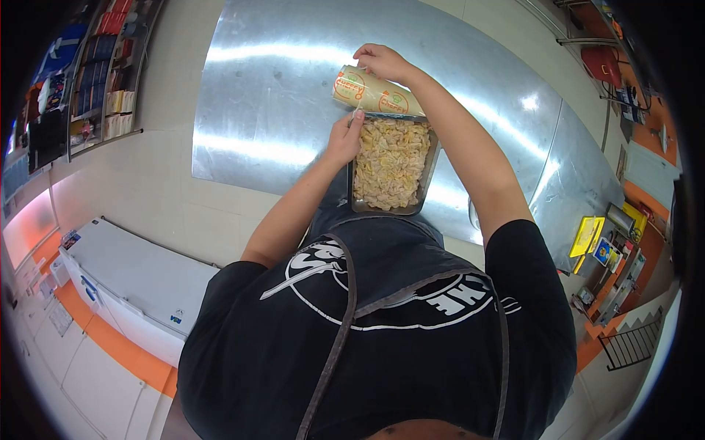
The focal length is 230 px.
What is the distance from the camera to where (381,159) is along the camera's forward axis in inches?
20.53

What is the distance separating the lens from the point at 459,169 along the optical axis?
35.4cm

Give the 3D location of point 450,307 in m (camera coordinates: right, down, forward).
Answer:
(0.103, 0.075, 0.192)

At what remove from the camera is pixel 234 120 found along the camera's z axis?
0.534 metres

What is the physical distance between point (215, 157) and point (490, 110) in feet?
2.792

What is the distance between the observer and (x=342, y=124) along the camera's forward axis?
0.427 metres

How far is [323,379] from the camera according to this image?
0.510 feet

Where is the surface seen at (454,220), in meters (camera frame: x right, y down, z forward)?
(0.366, -0.031, 0.688)

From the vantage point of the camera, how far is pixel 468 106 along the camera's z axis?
19.87 inches

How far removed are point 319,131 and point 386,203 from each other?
272 mm

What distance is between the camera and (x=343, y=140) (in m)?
0.432

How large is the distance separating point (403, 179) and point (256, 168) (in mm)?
418

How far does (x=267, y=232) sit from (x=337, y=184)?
321 millimetres

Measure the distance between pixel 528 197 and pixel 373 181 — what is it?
607mm

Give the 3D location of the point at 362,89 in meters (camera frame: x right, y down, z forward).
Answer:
(0.041, -0.312, 0.430)

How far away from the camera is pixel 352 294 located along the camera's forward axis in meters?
0.224

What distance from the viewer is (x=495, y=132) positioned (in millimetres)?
533

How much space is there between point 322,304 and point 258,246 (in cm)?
25.5
